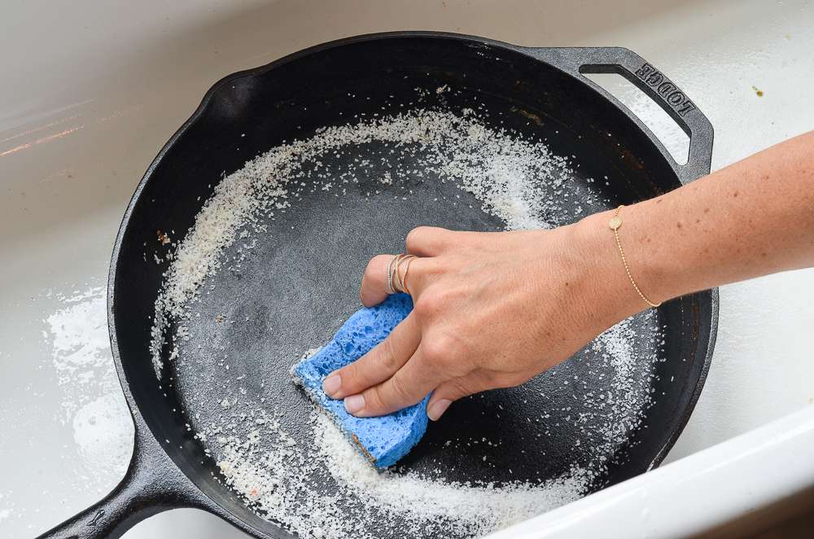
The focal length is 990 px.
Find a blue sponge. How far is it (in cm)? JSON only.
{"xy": [347, 351], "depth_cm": 55.4}
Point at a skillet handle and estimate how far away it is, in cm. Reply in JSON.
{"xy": [650, 88], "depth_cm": 55.3}
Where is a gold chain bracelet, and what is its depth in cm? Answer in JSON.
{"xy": [619, 243], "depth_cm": 46.1}
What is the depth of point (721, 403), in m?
0.583
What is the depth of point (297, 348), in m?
0.581
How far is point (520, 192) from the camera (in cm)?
61.4
